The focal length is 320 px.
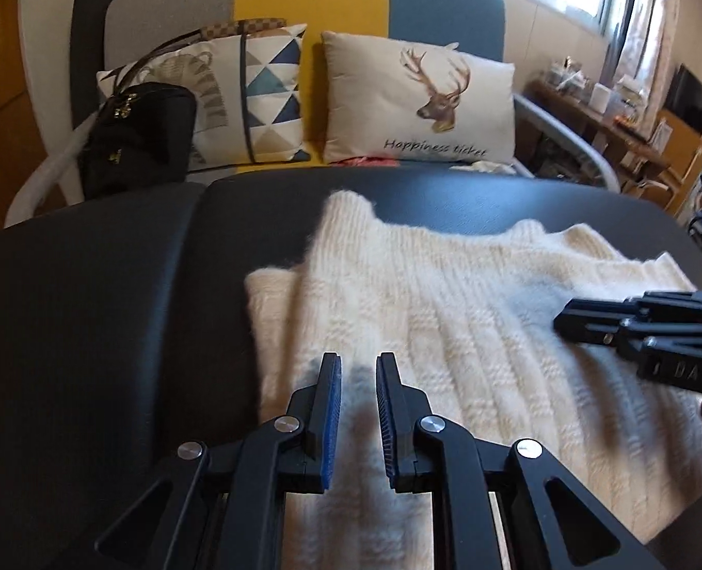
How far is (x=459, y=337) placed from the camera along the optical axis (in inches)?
6.27

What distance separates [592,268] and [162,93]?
697 millimetres

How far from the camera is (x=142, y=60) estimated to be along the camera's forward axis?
0.466m

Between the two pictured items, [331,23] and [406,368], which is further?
[331,23]

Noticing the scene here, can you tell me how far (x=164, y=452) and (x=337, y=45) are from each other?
0.761m

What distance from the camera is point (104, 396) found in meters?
0.146

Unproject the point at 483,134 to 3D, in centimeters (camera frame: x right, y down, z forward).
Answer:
(33.0, -37.6, 68.5)

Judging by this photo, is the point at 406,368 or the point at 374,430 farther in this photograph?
the point at 406,368

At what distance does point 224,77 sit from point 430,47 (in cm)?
47.8

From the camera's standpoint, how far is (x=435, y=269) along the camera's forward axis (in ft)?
0.641

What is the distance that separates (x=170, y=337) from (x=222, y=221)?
0.379ft

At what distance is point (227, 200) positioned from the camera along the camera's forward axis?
275 millimetres

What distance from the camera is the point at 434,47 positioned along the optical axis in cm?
59.1

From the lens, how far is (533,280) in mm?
200

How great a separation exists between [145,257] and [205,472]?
0.218 m

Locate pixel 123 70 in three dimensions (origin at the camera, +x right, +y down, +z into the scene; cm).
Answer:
(-52.9, -49.4, 46.4)

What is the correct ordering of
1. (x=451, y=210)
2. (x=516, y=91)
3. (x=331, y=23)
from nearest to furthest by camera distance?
(x=451, y=210) < (x=331, y=23) < (x=516, y=91)

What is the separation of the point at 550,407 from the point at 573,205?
319mm

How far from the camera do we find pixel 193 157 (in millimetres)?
597

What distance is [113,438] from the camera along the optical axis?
13.1 centimetres

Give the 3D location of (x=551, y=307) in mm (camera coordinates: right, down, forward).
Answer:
(132, 15, 181)

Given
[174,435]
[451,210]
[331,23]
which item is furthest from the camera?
[331,23]
